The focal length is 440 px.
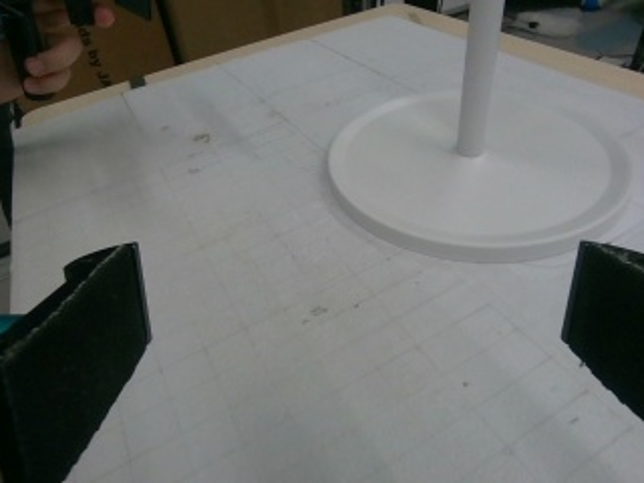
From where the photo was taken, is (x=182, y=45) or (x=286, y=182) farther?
(x=182, y=45)

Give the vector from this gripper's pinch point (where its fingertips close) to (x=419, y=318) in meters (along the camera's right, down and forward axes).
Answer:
(0.046, 0.034, 0.118)

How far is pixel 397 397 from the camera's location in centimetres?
20.0

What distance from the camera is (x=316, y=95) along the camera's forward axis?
0.45 meters

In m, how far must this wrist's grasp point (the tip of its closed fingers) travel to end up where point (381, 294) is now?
0.14

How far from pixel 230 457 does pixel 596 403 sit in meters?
0.16

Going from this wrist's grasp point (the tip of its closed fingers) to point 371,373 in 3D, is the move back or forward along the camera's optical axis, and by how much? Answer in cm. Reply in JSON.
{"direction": "forward", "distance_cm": 9.8}

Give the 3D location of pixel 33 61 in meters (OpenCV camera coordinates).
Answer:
(-0.221, -0.138, 0.325)

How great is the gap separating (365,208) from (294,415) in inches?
5.48

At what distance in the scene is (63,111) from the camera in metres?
0.49

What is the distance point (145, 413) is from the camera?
206 mm

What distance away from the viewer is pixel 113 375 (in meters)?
0.08

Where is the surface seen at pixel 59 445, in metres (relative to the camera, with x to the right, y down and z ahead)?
(-0.038, 0.030, 0.062)

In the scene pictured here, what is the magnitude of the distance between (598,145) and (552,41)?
2235 millimetres

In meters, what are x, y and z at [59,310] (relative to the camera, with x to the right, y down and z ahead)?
(-0.039, 0.010, 0.063)

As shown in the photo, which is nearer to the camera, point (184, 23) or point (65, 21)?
point (65, 21)

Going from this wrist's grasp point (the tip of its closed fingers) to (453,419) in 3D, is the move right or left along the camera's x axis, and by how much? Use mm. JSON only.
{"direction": "right", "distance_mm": 52}

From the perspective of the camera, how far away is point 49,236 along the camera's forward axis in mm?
318

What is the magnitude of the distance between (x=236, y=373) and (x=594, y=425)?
16.0 cm

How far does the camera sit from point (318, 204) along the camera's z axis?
0.31 m

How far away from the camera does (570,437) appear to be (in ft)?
0.59

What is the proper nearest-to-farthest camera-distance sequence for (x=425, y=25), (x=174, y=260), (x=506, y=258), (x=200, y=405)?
(x=200, y=405), (x=506, y=258), (x=174, y=260), (x=425, y=25)

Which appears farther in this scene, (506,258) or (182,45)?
(182,45)

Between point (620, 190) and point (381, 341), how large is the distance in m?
0.18

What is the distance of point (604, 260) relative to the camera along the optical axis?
8.3 cm

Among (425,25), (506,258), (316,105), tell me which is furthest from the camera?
(425,25)

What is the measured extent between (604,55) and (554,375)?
7.489 ft
